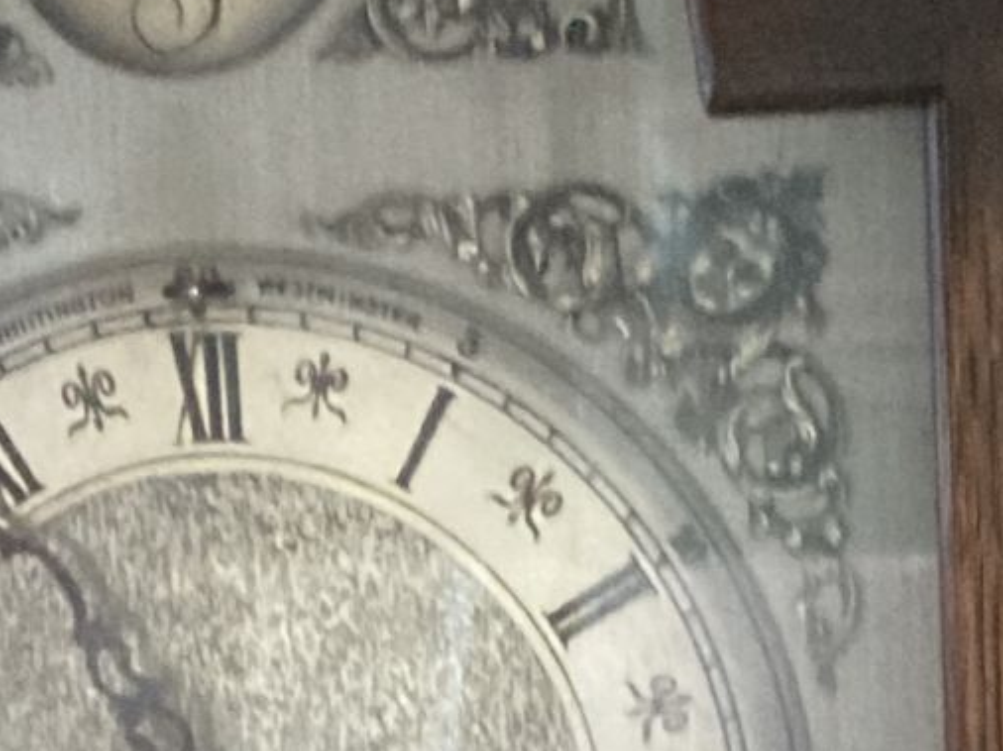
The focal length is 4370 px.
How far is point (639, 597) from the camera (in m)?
0.586
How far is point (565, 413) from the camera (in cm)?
58.6
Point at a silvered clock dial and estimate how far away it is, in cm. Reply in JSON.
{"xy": [224, 644], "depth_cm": 59.8}
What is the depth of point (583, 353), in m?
0.584
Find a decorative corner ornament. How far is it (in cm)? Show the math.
Location: (680, 331)
Edge pixels: (379, 193), (861, 595)
Span in pixels = sqrt((861 - 379)**2 + (595 - 193)**2) = 628 px
True span ~ 8.3 cm
Depth = focal length * true span / span in pixels = 4370 * 8.3 / 628 = 57.8 cm
